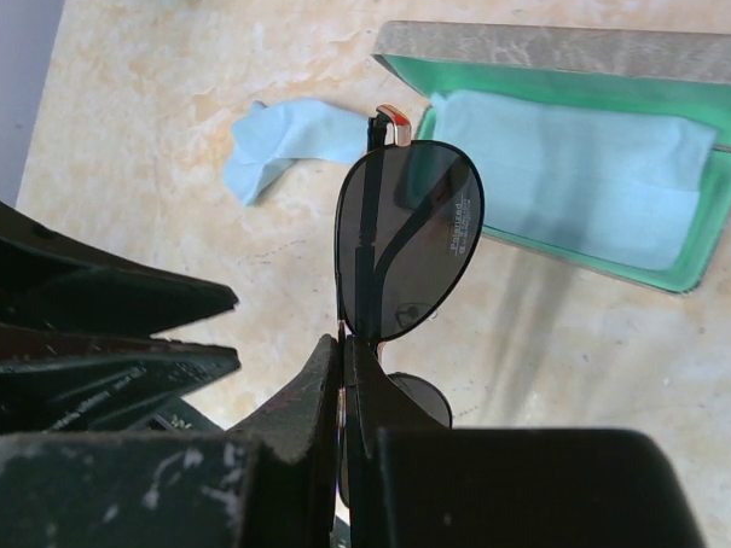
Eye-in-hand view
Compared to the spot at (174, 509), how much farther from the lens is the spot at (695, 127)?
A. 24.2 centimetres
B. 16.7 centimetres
B.
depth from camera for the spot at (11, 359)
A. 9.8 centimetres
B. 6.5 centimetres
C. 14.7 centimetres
C.
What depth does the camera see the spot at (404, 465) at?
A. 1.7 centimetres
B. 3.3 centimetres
B.
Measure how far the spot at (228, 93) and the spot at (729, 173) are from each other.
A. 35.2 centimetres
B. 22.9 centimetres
A.
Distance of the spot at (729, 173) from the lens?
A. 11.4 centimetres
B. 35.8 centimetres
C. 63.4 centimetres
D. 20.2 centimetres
D.
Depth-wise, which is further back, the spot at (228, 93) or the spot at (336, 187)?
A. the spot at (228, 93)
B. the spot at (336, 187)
A.
